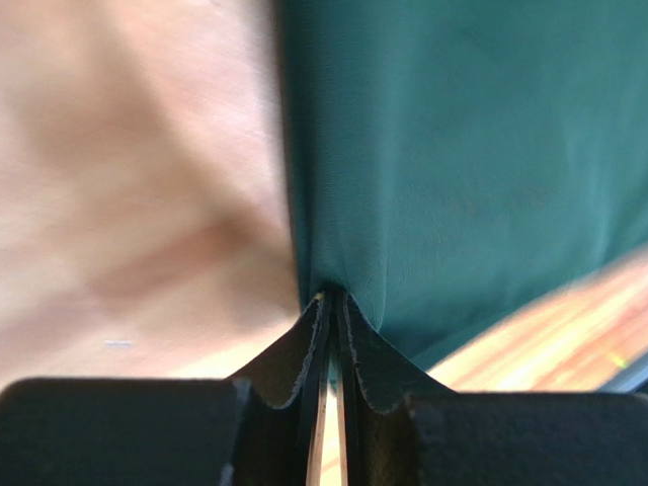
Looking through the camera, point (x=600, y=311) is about 25.9 cm away.
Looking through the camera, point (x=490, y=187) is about 16.1 cm away.
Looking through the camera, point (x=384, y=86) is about 12.1 cm away.
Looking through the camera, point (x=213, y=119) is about 10.8 cm away.
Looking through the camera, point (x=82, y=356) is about 12.3 cm away.
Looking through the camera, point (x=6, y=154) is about 9.3 cm away.
